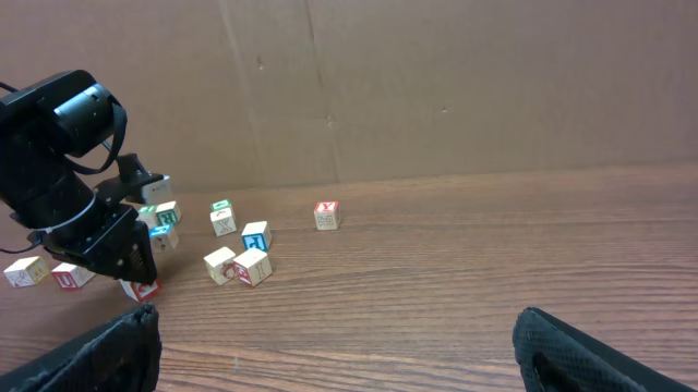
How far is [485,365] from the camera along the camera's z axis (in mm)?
280

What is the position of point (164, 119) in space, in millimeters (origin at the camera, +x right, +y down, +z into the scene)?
(-356, -147, 689)

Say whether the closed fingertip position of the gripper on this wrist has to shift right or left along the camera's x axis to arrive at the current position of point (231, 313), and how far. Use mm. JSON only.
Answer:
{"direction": "left", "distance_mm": 123}

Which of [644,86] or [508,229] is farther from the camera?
[644,86]

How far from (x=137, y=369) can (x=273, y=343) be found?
273 mm

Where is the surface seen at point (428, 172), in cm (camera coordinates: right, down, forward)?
(14.4, -3.8, 62.2)

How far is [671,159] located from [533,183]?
21.7cm

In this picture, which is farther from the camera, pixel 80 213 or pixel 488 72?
pixel 488 72

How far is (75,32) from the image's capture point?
648 millimetres

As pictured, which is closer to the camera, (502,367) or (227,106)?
(502,367)

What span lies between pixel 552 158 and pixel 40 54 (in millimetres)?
969

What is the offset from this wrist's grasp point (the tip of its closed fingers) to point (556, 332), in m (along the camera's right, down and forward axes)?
(0.047, -0.004, -0.017)

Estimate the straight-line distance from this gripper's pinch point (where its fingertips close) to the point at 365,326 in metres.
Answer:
0.259

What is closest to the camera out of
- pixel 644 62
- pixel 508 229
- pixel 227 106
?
pixel 508 229

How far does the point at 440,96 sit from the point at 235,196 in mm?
414

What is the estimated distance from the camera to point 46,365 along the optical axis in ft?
0.208

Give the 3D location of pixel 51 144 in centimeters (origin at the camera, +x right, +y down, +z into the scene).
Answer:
(-27.0, -4.6, 32.1)

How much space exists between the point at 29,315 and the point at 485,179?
66.2 cm

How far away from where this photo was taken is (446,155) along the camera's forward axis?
0.602m

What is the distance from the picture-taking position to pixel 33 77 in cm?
70.9

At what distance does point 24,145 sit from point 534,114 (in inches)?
24.75

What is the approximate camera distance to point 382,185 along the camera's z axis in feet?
2.028

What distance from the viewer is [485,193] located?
21.09 inches

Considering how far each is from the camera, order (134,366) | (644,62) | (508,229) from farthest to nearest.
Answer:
(644,62)
(508,229)
(134,366)

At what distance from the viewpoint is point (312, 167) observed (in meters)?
0.662

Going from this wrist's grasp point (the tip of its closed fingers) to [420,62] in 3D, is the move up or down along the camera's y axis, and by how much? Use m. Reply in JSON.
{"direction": "up", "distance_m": 0.239}

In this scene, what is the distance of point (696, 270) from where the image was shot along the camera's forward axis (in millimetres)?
335
